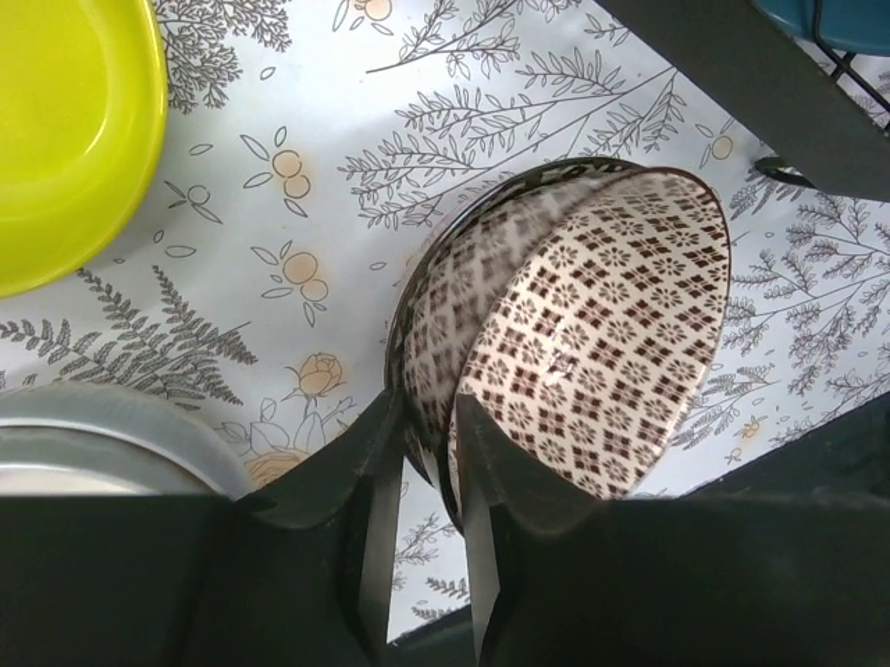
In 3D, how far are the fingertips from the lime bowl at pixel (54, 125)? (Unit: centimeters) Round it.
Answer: 14 cm
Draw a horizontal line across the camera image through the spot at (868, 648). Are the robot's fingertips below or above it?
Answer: above
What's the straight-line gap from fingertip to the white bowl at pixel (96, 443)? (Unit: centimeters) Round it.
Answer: 8 cm
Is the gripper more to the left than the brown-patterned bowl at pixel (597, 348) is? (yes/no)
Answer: yes
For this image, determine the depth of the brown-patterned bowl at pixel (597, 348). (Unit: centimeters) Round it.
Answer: 19 cm
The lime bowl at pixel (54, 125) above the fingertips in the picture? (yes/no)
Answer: yes
